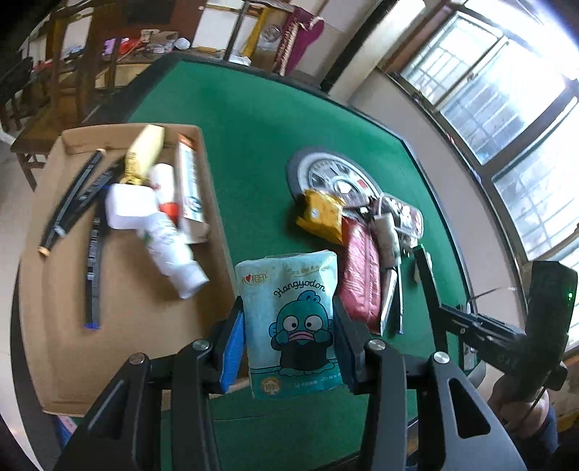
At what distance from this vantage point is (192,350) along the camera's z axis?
0.235 ft

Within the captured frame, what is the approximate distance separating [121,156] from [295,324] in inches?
11.16

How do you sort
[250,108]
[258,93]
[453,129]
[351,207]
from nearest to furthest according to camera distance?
[351,207] → [250,108] → [258,93] → [453,129]

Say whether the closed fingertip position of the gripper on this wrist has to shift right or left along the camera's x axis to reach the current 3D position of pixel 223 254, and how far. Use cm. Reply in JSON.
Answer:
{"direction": "left", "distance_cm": 5.9}

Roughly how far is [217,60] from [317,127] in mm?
368

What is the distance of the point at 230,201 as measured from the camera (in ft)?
0.861

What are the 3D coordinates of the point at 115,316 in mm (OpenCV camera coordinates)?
(-153, 64, 144)

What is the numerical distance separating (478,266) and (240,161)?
4.157ft

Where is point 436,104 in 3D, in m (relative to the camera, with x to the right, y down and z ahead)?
(1.114, -1.055, 1.158)

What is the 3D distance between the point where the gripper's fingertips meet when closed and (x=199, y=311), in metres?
0.102

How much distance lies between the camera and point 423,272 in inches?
7.04

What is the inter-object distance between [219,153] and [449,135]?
1.548 m

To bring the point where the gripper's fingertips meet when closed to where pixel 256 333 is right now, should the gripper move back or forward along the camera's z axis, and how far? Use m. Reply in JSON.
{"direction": "back", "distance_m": 0.032}

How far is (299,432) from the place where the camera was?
0.171 meters

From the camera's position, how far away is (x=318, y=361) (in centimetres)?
9.6

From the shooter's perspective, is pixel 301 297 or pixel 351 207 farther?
pixel 351 207

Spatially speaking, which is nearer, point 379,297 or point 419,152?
point 379,297

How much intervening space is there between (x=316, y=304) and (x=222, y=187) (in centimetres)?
21.7

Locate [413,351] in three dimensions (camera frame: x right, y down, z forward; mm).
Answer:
(195, 169, 280)

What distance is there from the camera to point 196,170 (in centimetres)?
22.4

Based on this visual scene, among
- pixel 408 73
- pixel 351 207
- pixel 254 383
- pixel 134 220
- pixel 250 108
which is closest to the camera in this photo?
pixel 254 383

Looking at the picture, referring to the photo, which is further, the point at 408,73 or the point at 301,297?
the point at 408,73

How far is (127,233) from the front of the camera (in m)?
0.180

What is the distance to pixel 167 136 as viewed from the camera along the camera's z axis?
0.764 feet

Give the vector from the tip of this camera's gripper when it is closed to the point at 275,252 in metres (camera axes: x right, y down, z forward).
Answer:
(-0.016, -0.025, 0.128)

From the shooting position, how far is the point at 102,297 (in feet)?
0.472

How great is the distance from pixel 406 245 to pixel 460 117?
1593 millimetres
